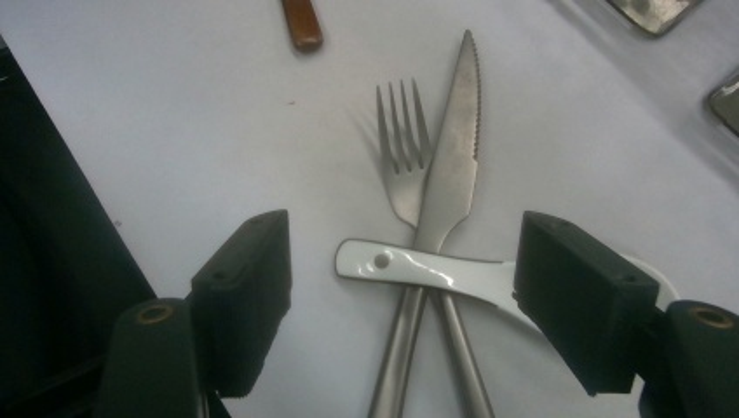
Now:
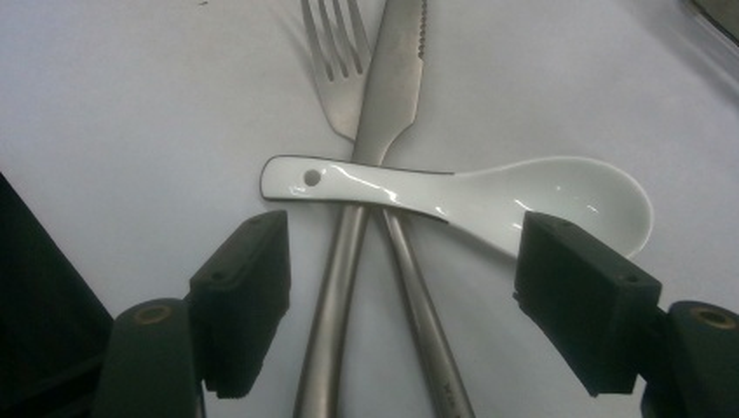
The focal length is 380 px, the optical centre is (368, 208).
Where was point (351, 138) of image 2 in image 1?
[413, 225]
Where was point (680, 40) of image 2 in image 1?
[705, 147]
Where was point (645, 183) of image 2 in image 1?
[676, 276]
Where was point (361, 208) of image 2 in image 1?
[421, 289]
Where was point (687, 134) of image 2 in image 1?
[715, 232]
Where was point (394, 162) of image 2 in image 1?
[451, 251]
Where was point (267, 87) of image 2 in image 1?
[342, 178]
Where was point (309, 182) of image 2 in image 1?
[378, 265]
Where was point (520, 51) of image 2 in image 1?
[560, 152]
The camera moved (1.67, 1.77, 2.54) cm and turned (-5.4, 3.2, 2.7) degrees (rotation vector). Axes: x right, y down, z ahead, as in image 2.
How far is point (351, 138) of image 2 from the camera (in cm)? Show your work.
In image 1: (413, 225)
Lens distortion: small
Without the rotation = (413, 225) rotated by (5.4, -3.2, -2.7) degrees = (392, 188)
Parallax in y = 188 - 138 = 50 px
Pixels from centre = 188 - 208 = -20 px
Depth = (focal length * move down - pixels from centre * move ahead) / parallax = (380 * 1.77 - (-20) * 2.54) / 50 = (672.6 - (-50.8)) / 50 = 723.4 / 50 = 14.5 cm
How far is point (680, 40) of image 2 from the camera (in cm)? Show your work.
In image 1: (705, 147)
Lens distortion: small
Without the rotation = (705, 147) rotated by (5.4, -3.2, -2.7) degrees = (671, 98)
Parallax in y = 98 - 40 = 58 px
Pixels from centre = 98 - 208 = -110 px
Depth = (focal length * move down - pixels from centre * move ahead) / parallax = (380 * 1.77 - (-110) * 2.54) / 58 = (672.6 - (-279.4)) / 58 = 952 / 58 = 16.4 cm
